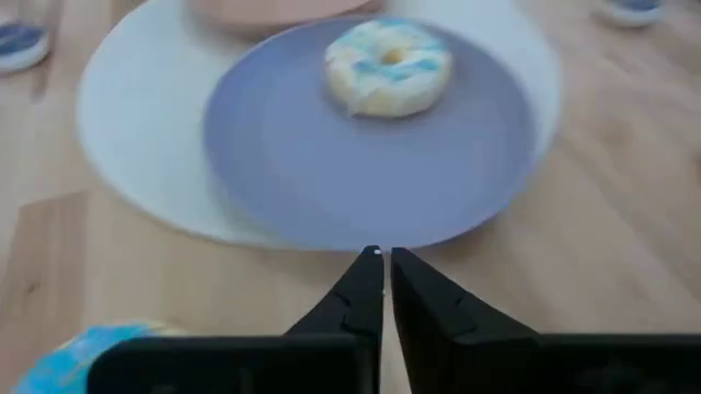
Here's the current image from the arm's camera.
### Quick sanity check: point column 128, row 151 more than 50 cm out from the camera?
Nope

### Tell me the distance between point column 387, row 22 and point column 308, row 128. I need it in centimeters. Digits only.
9.6

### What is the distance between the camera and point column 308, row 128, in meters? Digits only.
0.229

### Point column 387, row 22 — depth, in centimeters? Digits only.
24.7

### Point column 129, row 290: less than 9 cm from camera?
Nope

